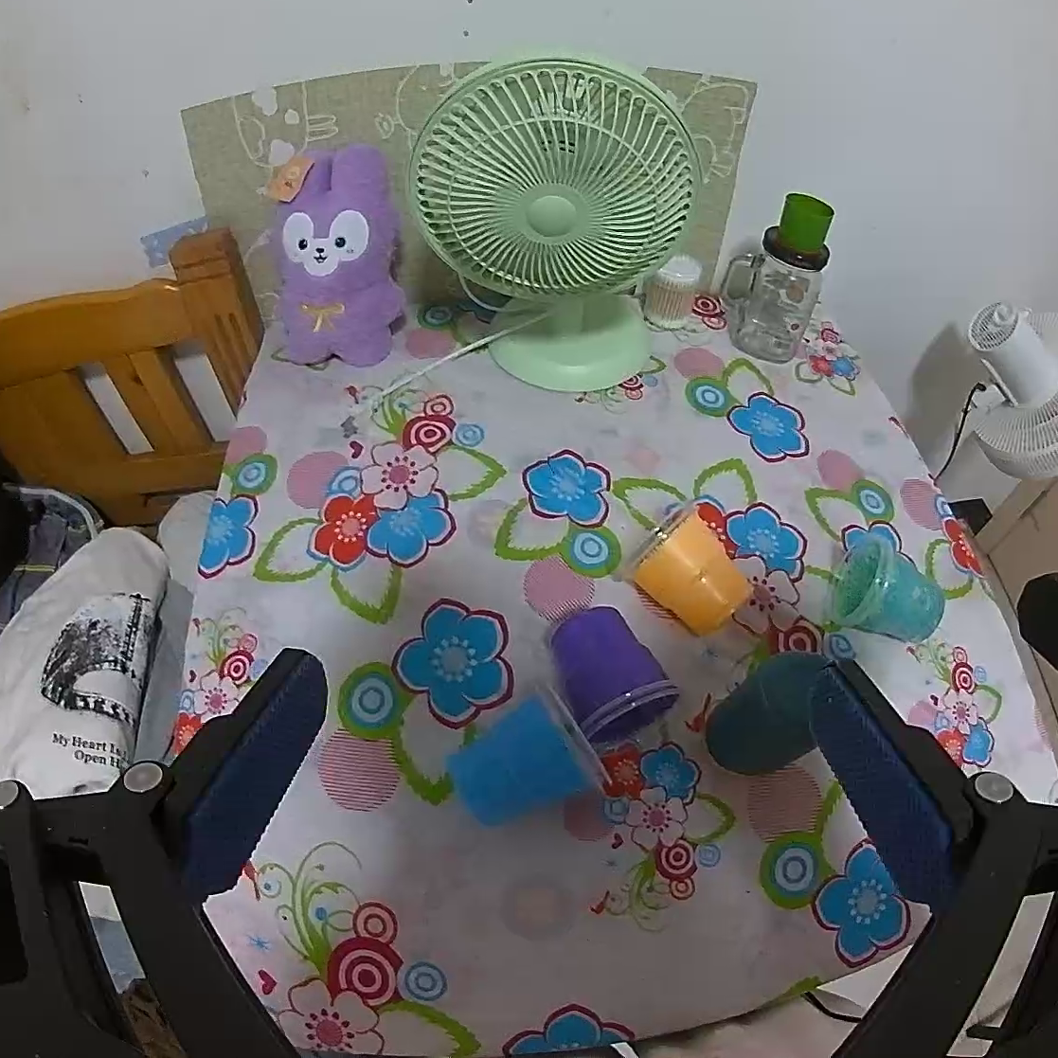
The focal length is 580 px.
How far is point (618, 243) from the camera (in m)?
0.404
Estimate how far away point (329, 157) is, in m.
0.476
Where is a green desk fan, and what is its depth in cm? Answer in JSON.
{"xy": [555, 174], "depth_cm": 35.3}
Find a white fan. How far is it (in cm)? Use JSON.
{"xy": [1049, 363], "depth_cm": 62.9}
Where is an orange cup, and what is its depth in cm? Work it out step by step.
Location: (687, 572)
Edges: (654, 533), (726, 620)
Apparent span = √((726 - 654)² + (620 - 533)²) = 113 px
True span ≈ 7.9 cm
Distance = focal length · true span / apparent span = 580 · 7.9 / 113 = 40.5 cm
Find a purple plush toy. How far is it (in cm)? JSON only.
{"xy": [339, 230], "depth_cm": 49.1}
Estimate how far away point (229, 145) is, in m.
0.450
